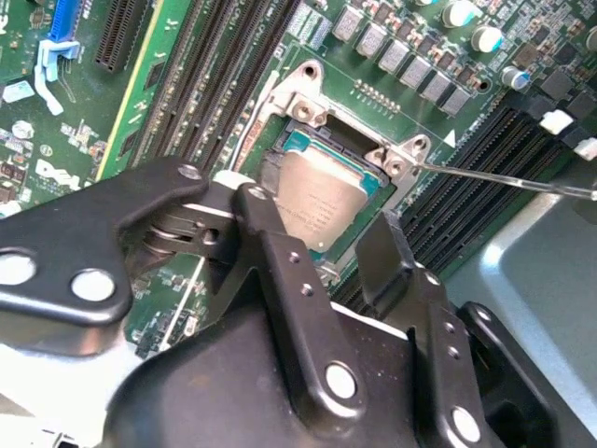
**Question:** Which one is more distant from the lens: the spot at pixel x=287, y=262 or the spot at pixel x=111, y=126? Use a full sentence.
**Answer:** Of the pair the spot at pixel x=287, y=262 and the spot at pixel x=111, y=126, the one farther out is the spot at pixel x=111, y=126.

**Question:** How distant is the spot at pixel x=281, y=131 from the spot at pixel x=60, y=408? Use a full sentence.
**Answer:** Taking depth into account, the spot at pixel x=60, y=408 and the spot at pixel x=281, y=131 are 12.5 cm apart.

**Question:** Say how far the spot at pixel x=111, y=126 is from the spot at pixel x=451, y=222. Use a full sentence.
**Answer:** The spot at pixel x=111, y=126 and the spot at pixel x=451, y=222 are 15.9 cm apart.

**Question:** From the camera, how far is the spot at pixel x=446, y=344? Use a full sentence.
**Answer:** The depth of the spot at pixel x=446, y=344 is 8.6 cm.

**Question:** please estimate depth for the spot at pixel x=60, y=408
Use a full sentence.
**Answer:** The range from the camera to the spot at pixel x=60, y=408 is 5.2 cm.

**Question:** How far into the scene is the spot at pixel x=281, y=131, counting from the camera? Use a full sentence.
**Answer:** As far as I can tell, the spot at pixel x=281, y=131 is 15.5 cm from the camera.

